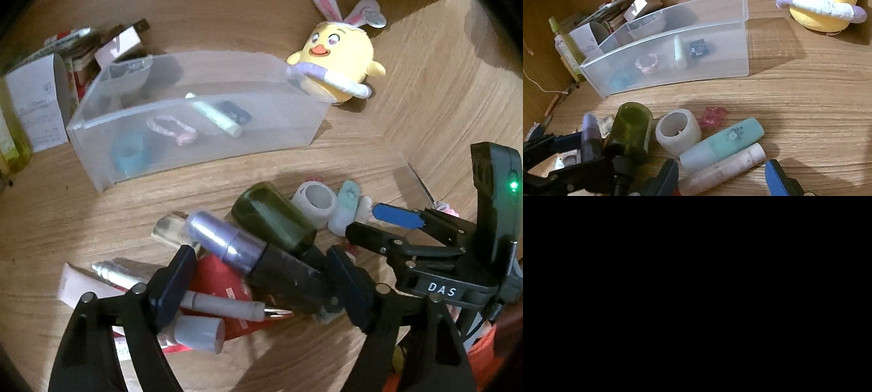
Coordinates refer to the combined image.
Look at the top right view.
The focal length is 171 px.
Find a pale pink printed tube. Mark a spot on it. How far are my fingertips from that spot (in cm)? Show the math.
Where the fingertips would meet: at (721, 167), depth ≈ 12.9 cm
Pale pink printed tube: at (721, 172), depth ≈ 11.7 cm
Ahead = object depth − fingertip depth = 11.7 − 12.9 = -1.2 cm
Right of the fingertips ≈ 0.0 cm
Down from the fingertips ≈ 0.0 cm
Distance = √(ahead² + right² + down²) = √((-1.2)² + 0.0² + 0.0²) = 1.2 cm
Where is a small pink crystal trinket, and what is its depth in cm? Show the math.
Position in the image: (714, 117)
Opposite edges: (700, 118), (725, 117)
Apparent size = √((725 − 700)² + (118 − 117)²) = 25 px
Actual size ≈ 2.6 cm
Depth = focal length × actual size / apparent size = 171 × 2.6 / 25 = 17.8 cm
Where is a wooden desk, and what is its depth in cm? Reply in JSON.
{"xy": [807, 108], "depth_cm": 15.0}
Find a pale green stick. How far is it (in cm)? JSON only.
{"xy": [679, 53], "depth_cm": 17.9}
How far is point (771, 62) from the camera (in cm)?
20.7
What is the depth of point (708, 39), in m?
0.16
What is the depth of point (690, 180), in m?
0.12
